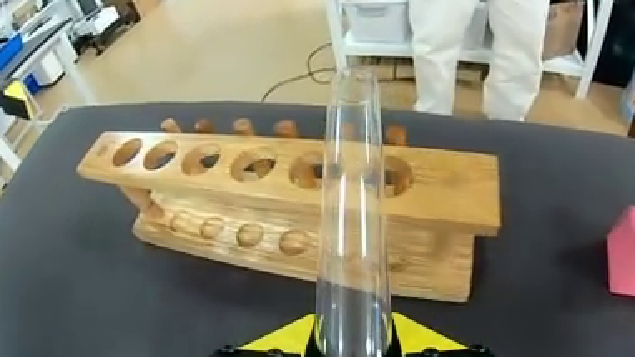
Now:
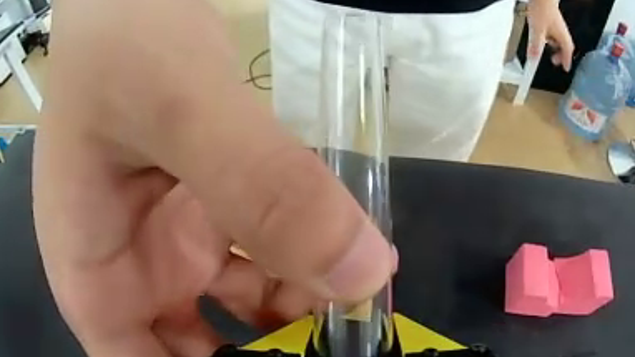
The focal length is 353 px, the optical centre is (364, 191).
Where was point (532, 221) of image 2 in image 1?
[629, 190]
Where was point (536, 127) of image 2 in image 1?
[599, 120]
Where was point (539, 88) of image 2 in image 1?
[600, 82]
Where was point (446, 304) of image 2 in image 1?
[546, 282]
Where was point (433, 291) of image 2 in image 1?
[530, 266]
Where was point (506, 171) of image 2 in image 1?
[597, 137]
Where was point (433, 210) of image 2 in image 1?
[524, 173]
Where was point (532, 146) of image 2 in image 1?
hidden
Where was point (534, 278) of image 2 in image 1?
out of view
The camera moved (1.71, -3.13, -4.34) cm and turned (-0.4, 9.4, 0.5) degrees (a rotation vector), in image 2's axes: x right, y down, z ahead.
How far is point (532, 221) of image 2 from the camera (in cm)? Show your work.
Same point in image 1: (629, 190)
Lens distortion: too large to triangulate
Estimated depth: about 29.0 cm
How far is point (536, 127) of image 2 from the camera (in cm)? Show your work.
Same point in image 1: (599, 120)
Lens distortion: too large to triangulate
Estimated depth: about 146.6 cm
